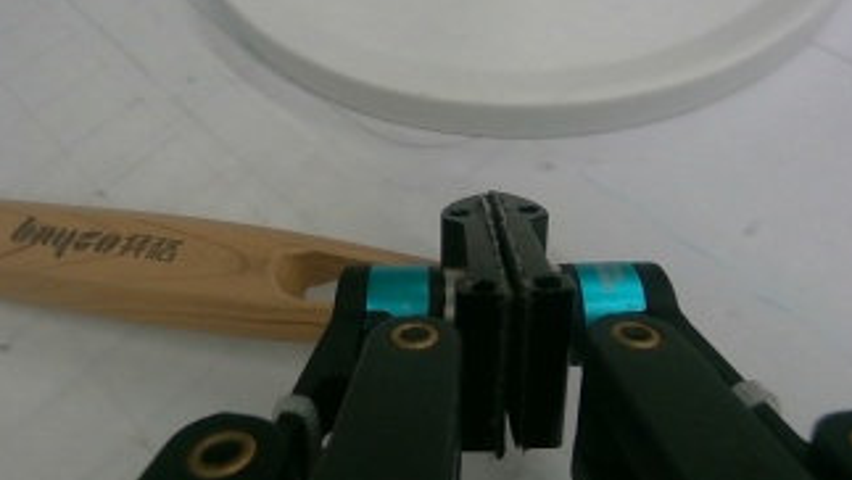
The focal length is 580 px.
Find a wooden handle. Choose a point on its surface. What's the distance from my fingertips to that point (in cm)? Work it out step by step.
Where the fingertips would meet: at (474, 256), depth ≈ 11.2 cm
Wooden handle: at (172, 270), depth ≈ 11.3 cm
Forward = object depth − fingertip depth = 11.3 − 11.2 = 0.1 cm
Right of the fingertips ≈ -5.9 cm
Down from the fingertips ≈ 0.3 cm
Straight-line distance = √(forward² + right² + down²) = √(0.1² + (-5.9)² + 0.3²) = 5.9 cm
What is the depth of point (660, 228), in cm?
12.7
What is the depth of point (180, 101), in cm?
15.6
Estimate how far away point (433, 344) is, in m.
0.067
